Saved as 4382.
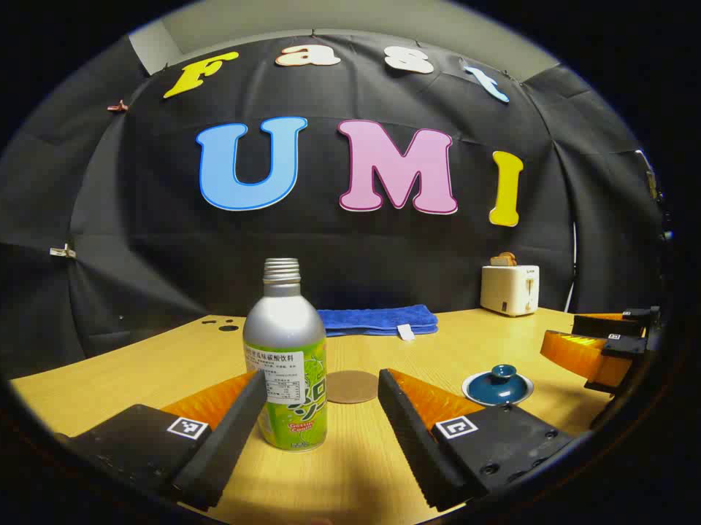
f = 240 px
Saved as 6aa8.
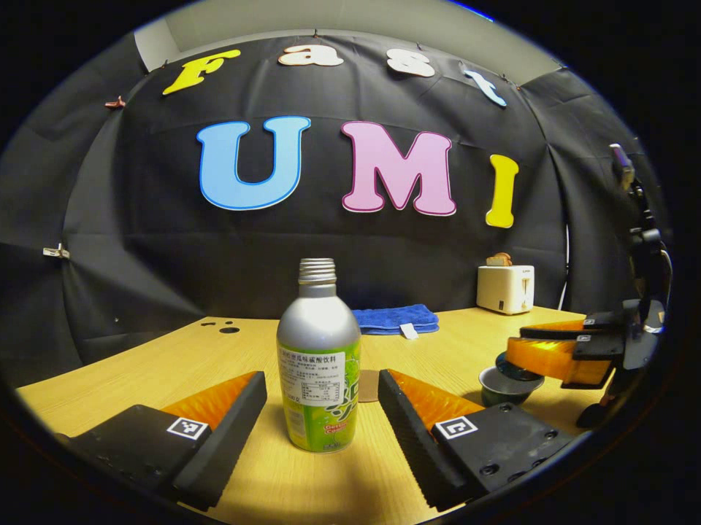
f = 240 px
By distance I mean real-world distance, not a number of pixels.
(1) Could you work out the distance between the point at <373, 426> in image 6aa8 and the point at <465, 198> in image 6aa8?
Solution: 28.0 in.
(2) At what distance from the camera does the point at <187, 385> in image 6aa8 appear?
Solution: 9.1 in.
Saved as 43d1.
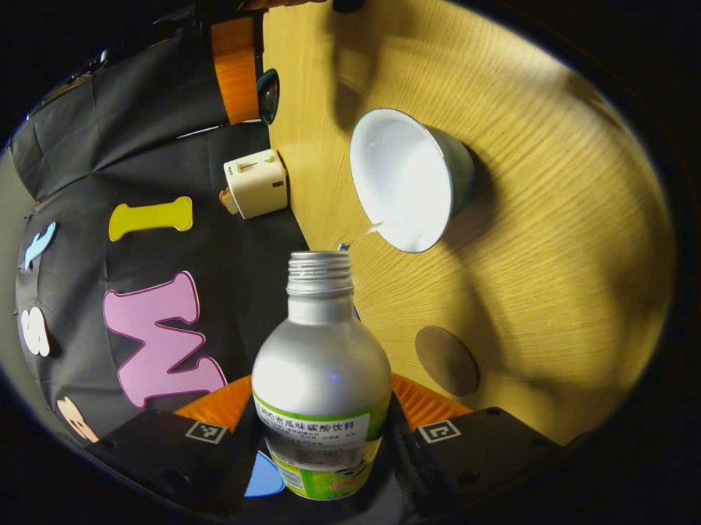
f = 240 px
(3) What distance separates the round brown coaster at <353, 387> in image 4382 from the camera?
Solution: 11.0 in.
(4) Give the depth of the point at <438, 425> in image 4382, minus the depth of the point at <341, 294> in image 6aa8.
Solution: -21.5 in.
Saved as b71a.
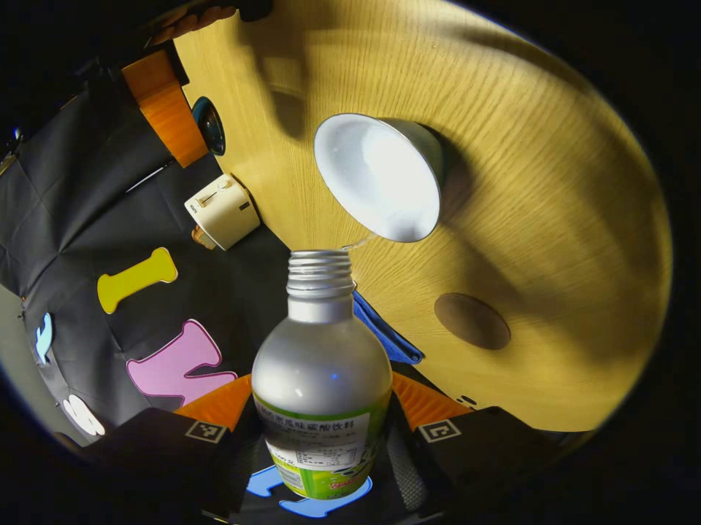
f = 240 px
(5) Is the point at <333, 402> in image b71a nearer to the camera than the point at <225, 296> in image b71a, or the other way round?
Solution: The point at <333, 402> in image b71a.
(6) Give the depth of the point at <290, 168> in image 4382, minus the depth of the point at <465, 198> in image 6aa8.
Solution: -4.3 in.
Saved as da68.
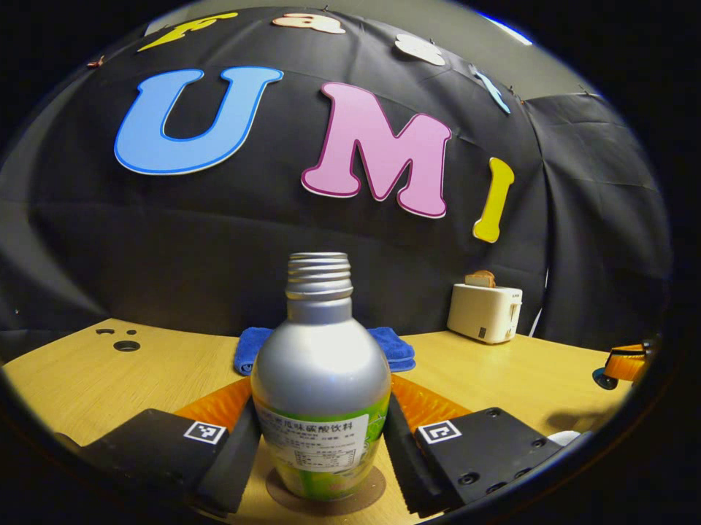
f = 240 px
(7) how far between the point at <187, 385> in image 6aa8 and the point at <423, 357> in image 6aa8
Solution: 15.5 in.
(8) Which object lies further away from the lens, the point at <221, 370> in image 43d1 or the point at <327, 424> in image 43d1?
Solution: The point at <221, 370> in image 43d1.
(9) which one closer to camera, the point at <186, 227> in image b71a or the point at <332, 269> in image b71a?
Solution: The point at <332, 269> in image b71a.
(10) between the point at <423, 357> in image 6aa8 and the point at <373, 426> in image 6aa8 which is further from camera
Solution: The point at <423, 357> in image 6aa8.
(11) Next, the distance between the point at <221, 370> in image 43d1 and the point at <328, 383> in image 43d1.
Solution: 18.7 in.
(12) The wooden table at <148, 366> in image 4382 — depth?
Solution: 9.9 in.
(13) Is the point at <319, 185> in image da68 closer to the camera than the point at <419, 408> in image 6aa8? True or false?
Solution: False.
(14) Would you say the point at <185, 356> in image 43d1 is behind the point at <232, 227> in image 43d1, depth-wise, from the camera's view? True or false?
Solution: False.
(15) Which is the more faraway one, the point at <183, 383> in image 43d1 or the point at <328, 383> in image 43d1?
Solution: The point at <183, 383> in image 43d1.
